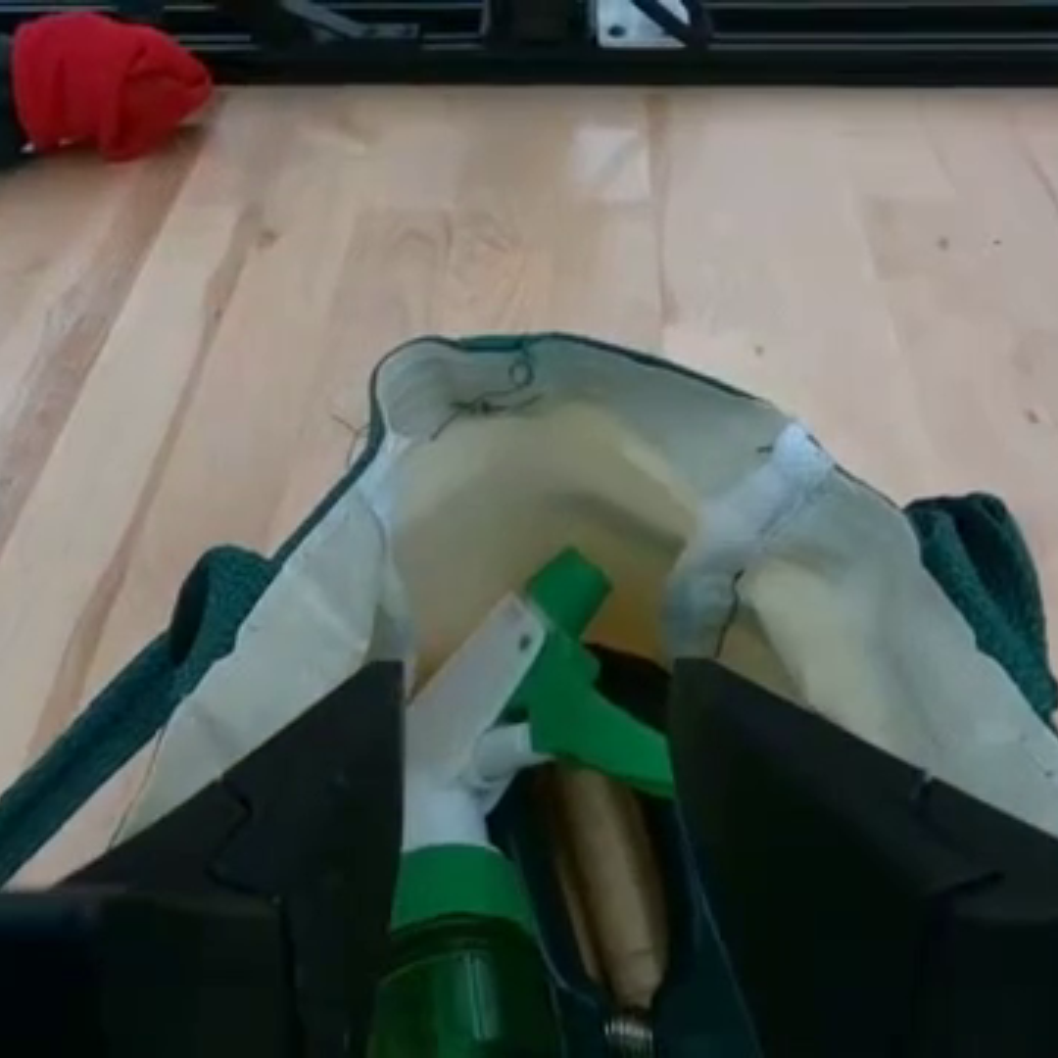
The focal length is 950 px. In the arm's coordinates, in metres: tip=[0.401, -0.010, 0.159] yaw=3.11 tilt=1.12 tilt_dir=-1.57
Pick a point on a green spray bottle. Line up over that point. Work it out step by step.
Green spray bottle: at (468, 880)
Going straight down, the gripper lands at: (523, 934)
Gap right in the picture: about -0.009 m
Gap up in the picture: about 0.010 m
Picture right, in the arm's axes = (cos(yaw), sin(yaw)) = (cos(3.11), sin(3.11)) = (-1.000, 0.032)
Picture up, in the arm's axes = (-sin(yaw), cos(yaw)) = (-0.032, -1.000)
Move = gap right * picture right + gap up * picture up = -0.009 * (-1.000, 0.032) + 0.010 * (-0.032, -1.000) = (0.009, -0.010) m
Target = tip + move = (0.401, -0.010) + (0.009, -0.010) = (0.410, -0.020) m
Length of the move = sqrt(0.009^2 + (-0.010)^2) = 0.013 m
Already lined up (within 0.02 m)? 0.013 < 0.02, so yes
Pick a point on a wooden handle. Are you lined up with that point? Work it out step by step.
Wooden handle: at (601, 853)
Going straight down, the gripper lands at: (523, 934)
Gap right in the picture: about 0.017 m
Gap up in the picture: about 0.023 m
Picture right, in the arm's axes = (cos(yaw), sin(yaw)) = (cos(3.11), sin(3.11)) = (-1.000, 0.032)
Picture up, in the arm's axes = (-sin(yaw), cos(yaw)) = (-0.032, -1.000)
Move = gap right * picture right + gap up * picture up = 0.017 * (-1.000, 0.032) + 0.023 * (-0.032, -1.000) = (-0.018, -0.022) m
Target = tip + move = (0.401, -0.010) + (-0.018, -0.022) = (0.383, -0.032) m
Length of the move = sqrt((-0.018)^2 + (-0.022)^2) = 0.028 m
Lined up (within 0.02 m)? 0.028 >= 0.02, so no
